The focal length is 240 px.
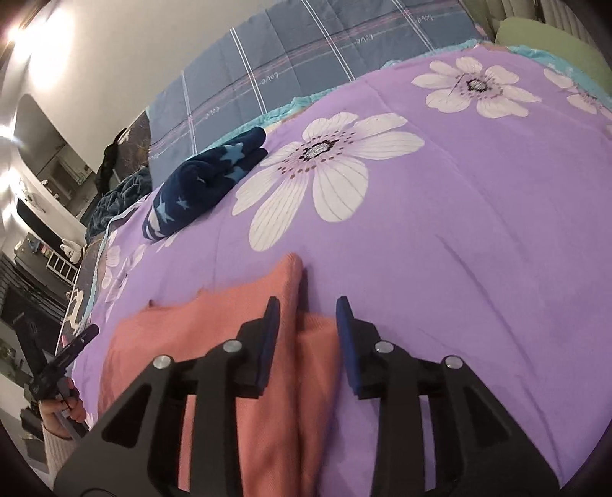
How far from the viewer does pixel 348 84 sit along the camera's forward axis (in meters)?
0.42

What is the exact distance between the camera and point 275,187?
0.25 m

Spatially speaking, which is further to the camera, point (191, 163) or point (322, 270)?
point (191, 163)

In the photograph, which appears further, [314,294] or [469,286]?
[314,294]

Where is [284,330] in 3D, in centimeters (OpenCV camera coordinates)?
(-1.3, 5.3, 13.2)

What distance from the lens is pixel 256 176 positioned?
0.992ft

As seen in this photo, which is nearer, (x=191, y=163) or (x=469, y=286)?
(x=469, y=286)

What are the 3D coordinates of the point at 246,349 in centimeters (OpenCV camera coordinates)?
(-2.2, 4.0, 7.8)

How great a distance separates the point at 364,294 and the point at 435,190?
0.09 meters

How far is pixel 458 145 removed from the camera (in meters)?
0.20

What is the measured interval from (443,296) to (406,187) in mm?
89

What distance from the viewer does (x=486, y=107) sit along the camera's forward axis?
0.22 m

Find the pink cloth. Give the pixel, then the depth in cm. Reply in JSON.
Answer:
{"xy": [210, 319], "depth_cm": 18.2}

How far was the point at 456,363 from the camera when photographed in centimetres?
6.6

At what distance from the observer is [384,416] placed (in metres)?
0.05

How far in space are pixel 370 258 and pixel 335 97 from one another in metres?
0.39

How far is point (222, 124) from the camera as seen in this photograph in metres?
0.74

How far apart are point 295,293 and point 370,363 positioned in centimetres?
8.4
